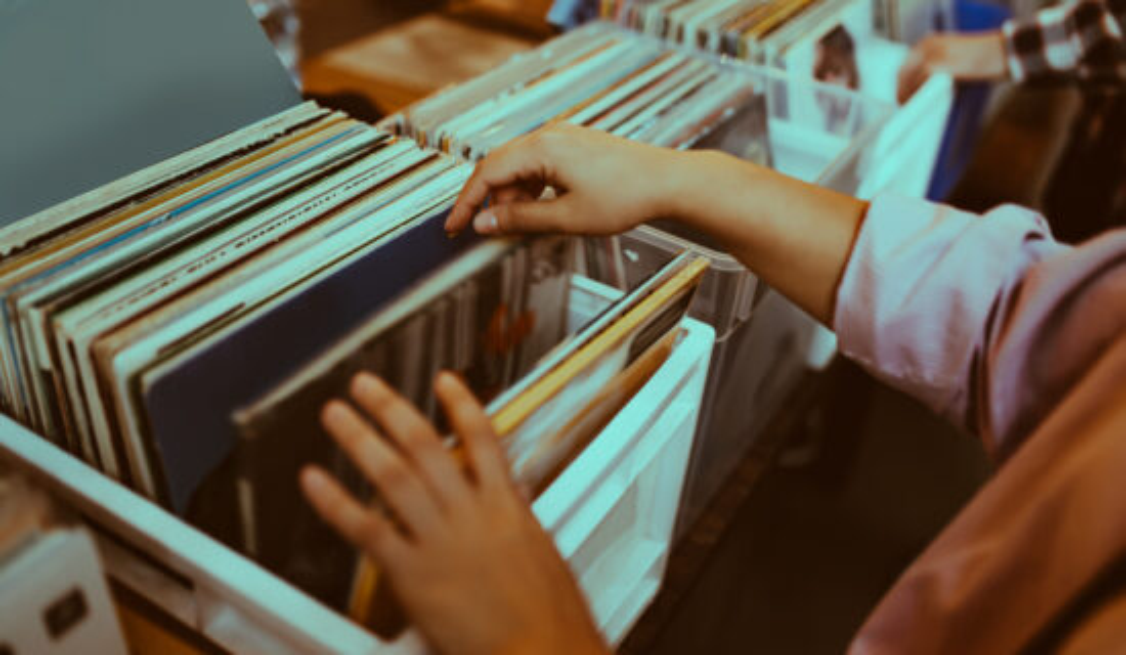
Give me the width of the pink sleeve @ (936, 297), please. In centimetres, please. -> Maybe 13.5 cm.
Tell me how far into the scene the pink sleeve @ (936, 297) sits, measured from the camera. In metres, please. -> About 0.922 m.
